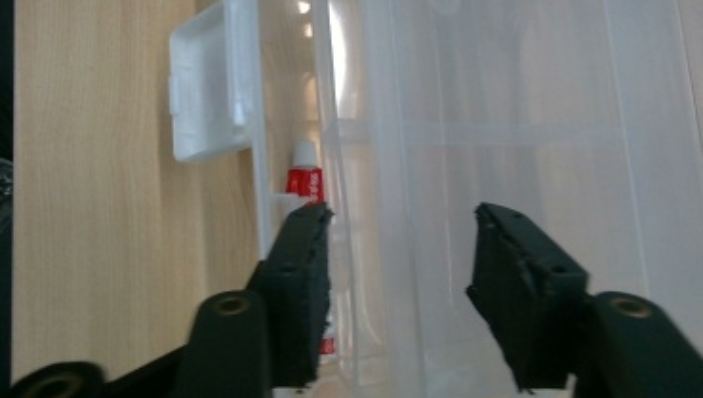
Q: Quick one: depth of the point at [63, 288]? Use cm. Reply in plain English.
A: The z-distance from the camera to the point at [63, 288] is 22.3 centimetres.
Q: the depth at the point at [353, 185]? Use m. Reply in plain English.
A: In this image, the depth of the point at [353, 185] is roughly 0.262 metres.
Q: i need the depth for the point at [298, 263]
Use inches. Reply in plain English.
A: The distance from the camera to the point at [298, 263] is 3.1 inches.
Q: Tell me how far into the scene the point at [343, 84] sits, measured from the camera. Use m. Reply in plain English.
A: Relative to the camera, the point at [343, 84] sits at a depth of 0.265 metres.
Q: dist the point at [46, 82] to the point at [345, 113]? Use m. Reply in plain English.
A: The Euclidean distance from the point at [46, 82] to the point at [345, 113] measures 0.169 metres.
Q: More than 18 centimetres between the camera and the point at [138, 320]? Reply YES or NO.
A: YES
